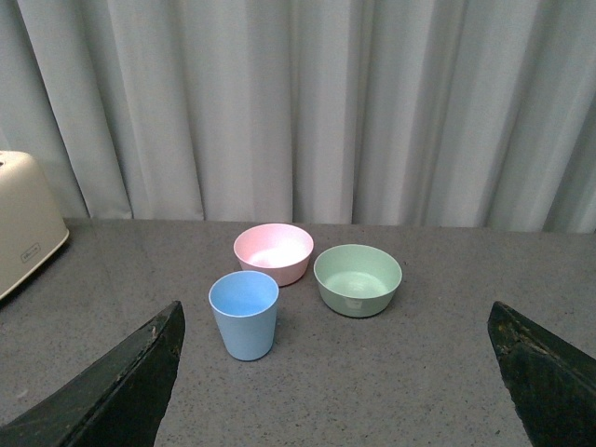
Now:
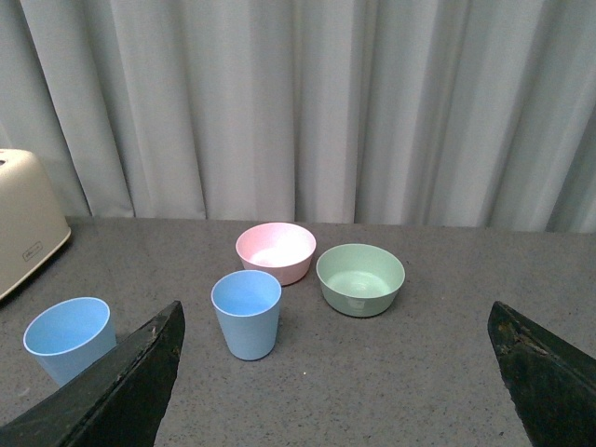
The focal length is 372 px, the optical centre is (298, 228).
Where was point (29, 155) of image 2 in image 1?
[27, 156]
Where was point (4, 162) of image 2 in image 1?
[2, 164]
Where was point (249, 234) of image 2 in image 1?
[246, 235]
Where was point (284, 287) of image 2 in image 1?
[282, 287]
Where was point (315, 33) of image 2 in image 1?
[312, 35]
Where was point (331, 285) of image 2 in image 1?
[329, 285]
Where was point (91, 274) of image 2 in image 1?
[89, 275]
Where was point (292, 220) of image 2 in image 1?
[290, 221]
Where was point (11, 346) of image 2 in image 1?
[9, 348]
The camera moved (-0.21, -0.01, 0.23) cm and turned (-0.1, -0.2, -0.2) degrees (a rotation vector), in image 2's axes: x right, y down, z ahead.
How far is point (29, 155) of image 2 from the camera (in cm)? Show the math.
In image 1: (27, 156)
Lens distortion: small
Corrected for the turn = (27, 156) rotated by (0.1, 0.2, 0.2) degrees = (29, 155)
Shift in x = 29 - 29 = 0 px, too small to triangulate
Depth by eye ~ 54.6 cm
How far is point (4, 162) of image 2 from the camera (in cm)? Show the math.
In image 1: (2, 164)
Lens distortion: small
Corrected for the turn = (2, 164) rotated by (0.1, 0.2, 0.2) degrees = (4, 162)
Shift in x = 4 - 4 = 0 px, too small to triangulate
Depth by eye ~ 52.5 cm
